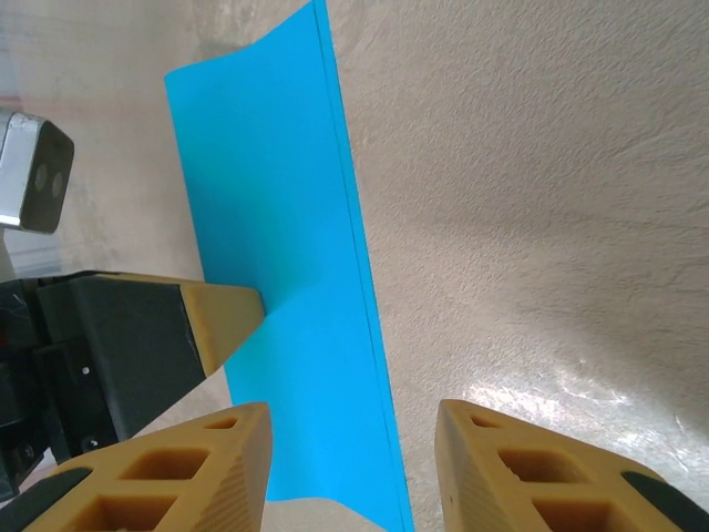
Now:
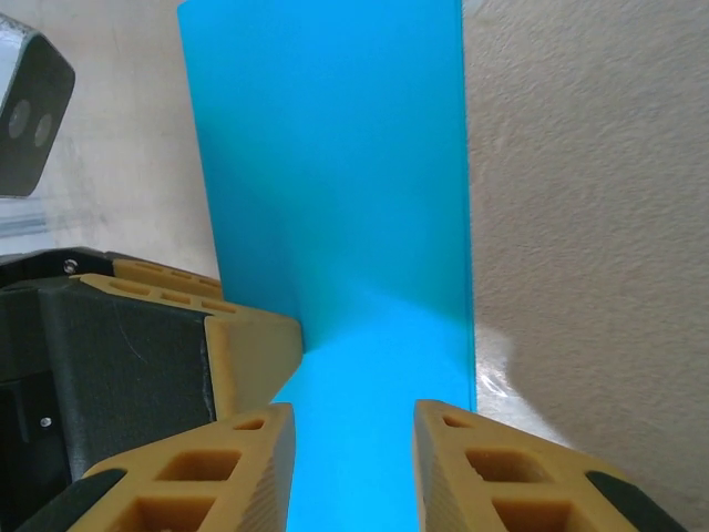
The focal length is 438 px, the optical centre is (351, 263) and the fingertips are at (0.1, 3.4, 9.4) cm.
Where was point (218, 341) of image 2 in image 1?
[191, 300]
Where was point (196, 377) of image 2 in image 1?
[180, 327]
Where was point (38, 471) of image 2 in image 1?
[86, 406]
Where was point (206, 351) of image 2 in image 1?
[184, 308]
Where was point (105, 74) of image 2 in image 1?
[112, 134]
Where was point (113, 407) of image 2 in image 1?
[127, 352]
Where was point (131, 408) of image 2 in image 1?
[138, 352]
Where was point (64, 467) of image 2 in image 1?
[102, 402]
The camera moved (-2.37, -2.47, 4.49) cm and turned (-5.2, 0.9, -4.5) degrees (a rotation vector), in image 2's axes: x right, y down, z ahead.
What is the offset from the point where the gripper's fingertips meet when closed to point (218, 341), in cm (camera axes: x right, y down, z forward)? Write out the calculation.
Same point in image 1: (191, 300)
Lens distortion: small
Corrected for the turn = (191, 300) rotated by (5.2, -0.9, 4.5) degrees = (183, 247)
Parallax in y = 247 - 341 = -94 px
Pixels from centre = 247 - 263 = -16 px
Depth = (focal length * move down - pixels from centre * move ahead) / parallax = (438 * (-2.47) - (-16) * 4.49) / (-94) = (-1081.86 - (-71.84)) / (-94) = -1010.02 / (-94) = 10.7 cm
Right of the camera = (x - centre x) * depth / focal length = (218 - 351) * 10.7 / 438 = -3.2 cm
Down from the camera = (y - centre y) * depth / focal length = (341 - 263) * 10.7 / 438 = 1.9 cm
Offset = (right, down, depth) - fingertips = (-3.2, 1.9, 10.7) - (0.1, 3.4, 9.4) = (-3.3, -1.5, 1.3) cm
Would the fingertips close on that exact spot? no
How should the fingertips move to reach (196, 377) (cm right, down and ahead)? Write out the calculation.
Same point in image 1: (180, 327)
Lens distortion: small
Corrected for the turn = (180, 327) rotated by (5.2, -0.9, 4.5) degrees = (170, 273)
Parallax in y = 273 - 377 = -104 px
Pixels from centre = 273 - 263 = 10 px
Depth = (focal length * move down - pixels from centre * move ahead) / parallax = (438 * (-2.47) - 10 * 4.49) / (-104) = (-1081.86 - 44.9) / (-104) = -1126.76 / (-104) = 10.8 cm
Right of the camera = (x - centre x) * depth / focal length = (196 - 351) * 10.8 / 438 = -3.8 cm
Down from the camera = (y - centre y) * depth / focal length = (377 - 263) * 10.8 / 438 = 2.8 cm
Offset = (right, down, depth) - fingertips = (-3.8, 2.8, 10.8) - (0.1, 3.4, 9.4) = (-3.9, -0.6, 1.4) cm
Would the fingertips close on that exact spot? maybe
